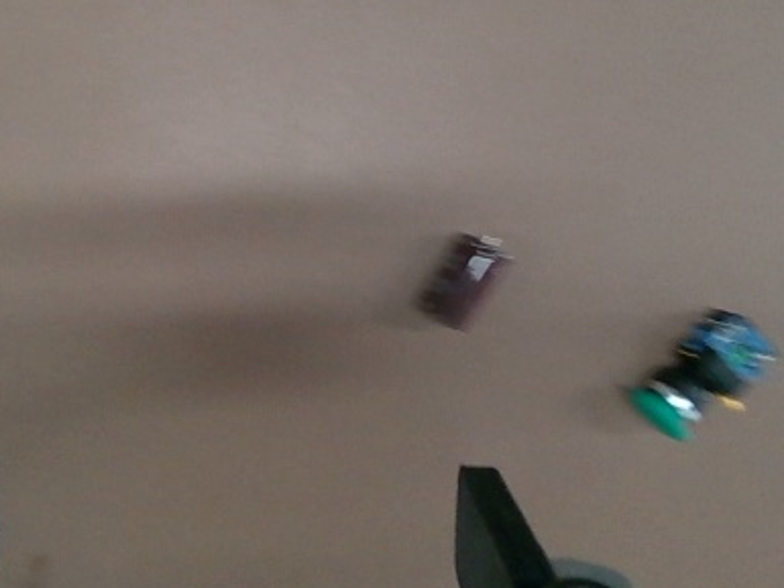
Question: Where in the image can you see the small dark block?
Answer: [465, 279]

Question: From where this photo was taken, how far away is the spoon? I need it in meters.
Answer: I don't see any spoon in this image.

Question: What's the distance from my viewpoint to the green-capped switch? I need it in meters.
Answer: From the viewpoint of this photo, the green-capped switch is 0.456 m away.

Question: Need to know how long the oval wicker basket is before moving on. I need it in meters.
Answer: I can't spot any oval wicker basket.

